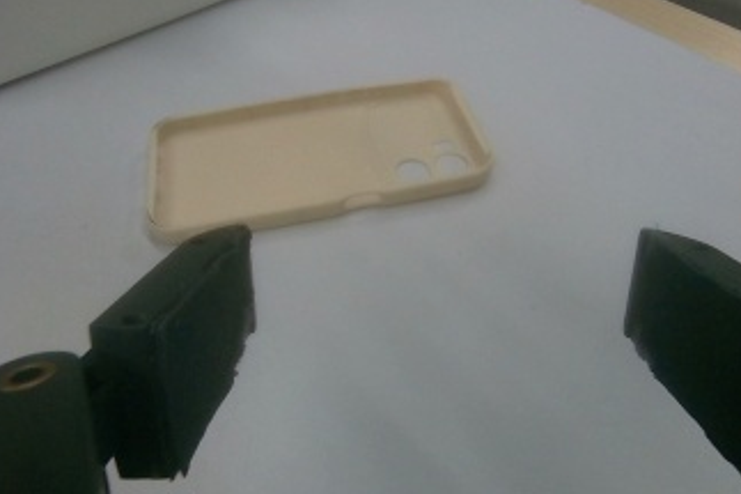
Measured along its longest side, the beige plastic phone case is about 0.17 meters.
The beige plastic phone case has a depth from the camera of 0.26 meters.
